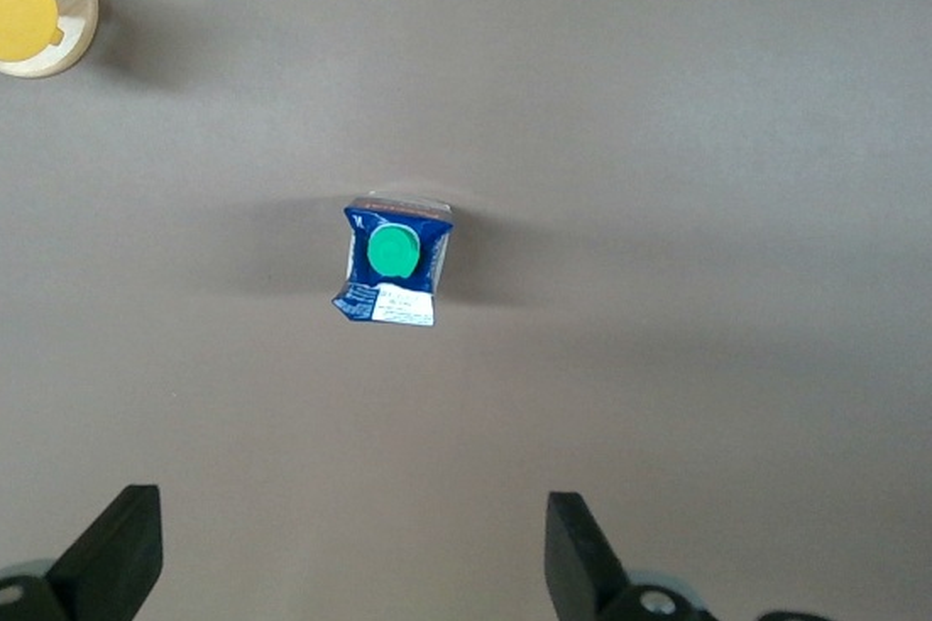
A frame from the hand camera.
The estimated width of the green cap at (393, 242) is 1.3 in.
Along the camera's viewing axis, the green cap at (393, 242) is 15.9 in out.
